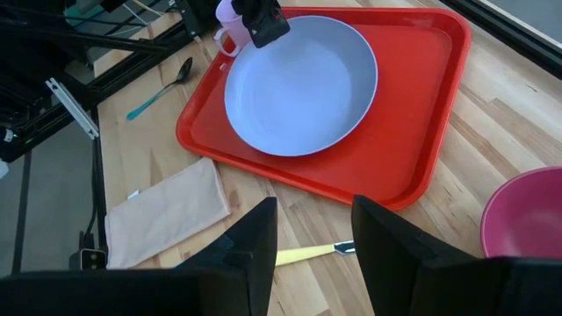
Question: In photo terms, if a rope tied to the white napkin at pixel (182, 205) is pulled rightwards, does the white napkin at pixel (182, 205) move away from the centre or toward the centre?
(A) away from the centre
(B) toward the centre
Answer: B

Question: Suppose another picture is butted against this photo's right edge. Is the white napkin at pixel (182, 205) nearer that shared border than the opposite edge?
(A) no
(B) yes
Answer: A

